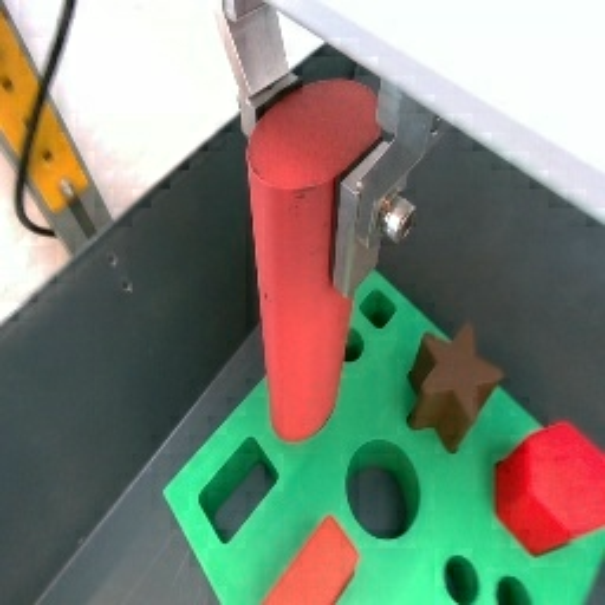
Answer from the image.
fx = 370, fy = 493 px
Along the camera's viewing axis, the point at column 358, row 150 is 11.3 centimetres out.
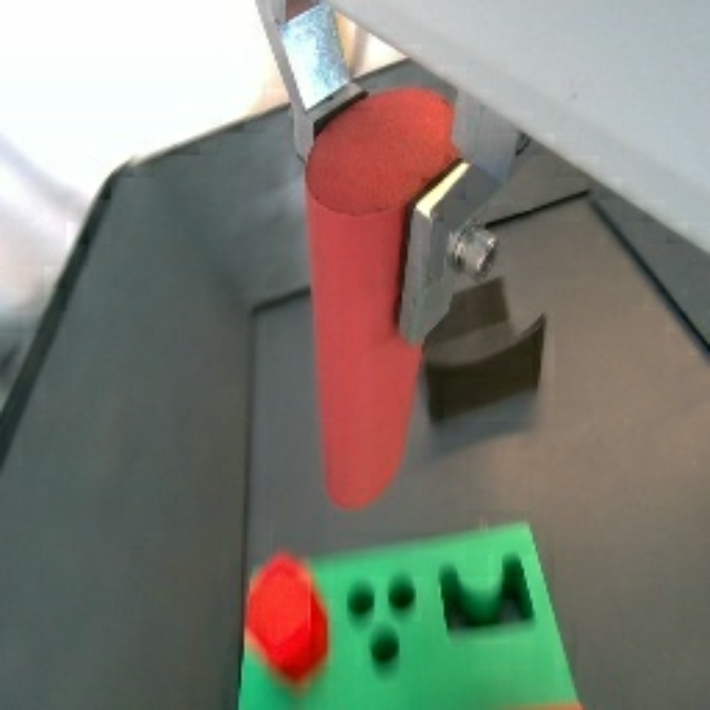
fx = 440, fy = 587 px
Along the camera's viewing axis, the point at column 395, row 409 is 18.7 centimetres out.
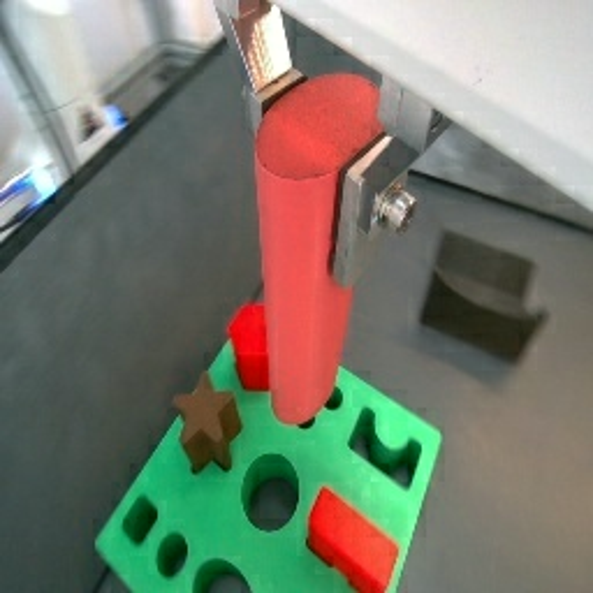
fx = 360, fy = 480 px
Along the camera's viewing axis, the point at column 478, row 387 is 42.0 centimetres out.
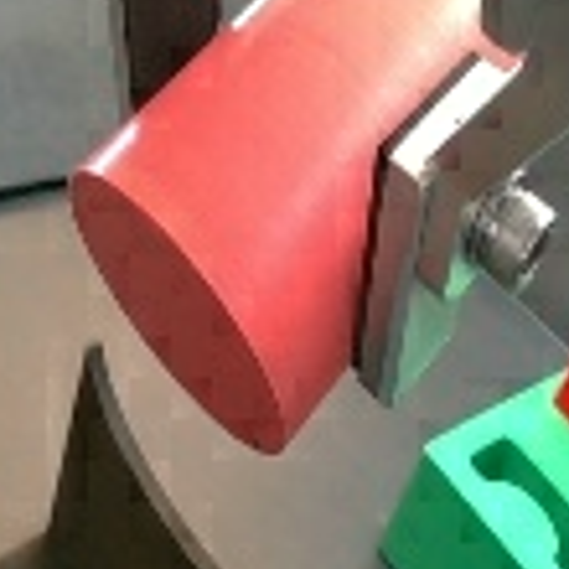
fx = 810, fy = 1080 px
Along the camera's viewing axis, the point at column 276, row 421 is 12.6 centimetres out.
